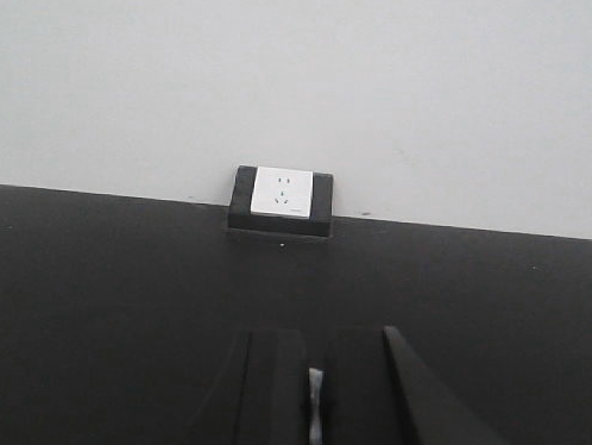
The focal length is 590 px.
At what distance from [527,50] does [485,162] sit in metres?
0.167

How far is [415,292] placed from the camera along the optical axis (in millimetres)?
708

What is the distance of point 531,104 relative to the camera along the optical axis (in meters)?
0.839

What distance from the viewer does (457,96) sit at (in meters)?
0.843

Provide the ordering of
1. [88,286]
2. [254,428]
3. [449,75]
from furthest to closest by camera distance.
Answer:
[449,75], [88,286], [254,428]

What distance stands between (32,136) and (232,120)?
303mm

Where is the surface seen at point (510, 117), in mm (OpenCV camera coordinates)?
(313, -154, 849)

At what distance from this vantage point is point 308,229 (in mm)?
838

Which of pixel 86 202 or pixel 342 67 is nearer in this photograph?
pixel 342 67

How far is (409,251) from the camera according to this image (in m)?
0.816

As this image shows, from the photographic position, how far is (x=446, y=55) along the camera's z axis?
82.1 cm

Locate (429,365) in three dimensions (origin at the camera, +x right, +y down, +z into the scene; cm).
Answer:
(13.0, 13.9, 57.0)

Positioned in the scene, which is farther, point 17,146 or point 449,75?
point 17,146

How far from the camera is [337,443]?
8.1cm

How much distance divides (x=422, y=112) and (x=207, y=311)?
439 mm

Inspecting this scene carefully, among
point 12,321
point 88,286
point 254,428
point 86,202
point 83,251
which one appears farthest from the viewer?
point 86,202

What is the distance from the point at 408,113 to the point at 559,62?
0.219 meters

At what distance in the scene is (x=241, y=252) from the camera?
77.2cm

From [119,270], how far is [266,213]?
22.6 centimetres

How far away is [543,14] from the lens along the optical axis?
79.3 centimetres

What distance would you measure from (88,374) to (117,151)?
18.15 inches

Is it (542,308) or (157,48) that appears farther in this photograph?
(157,48)

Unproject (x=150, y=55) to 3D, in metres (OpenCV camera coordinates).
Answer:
(-0.207, -0.239, 0.846)
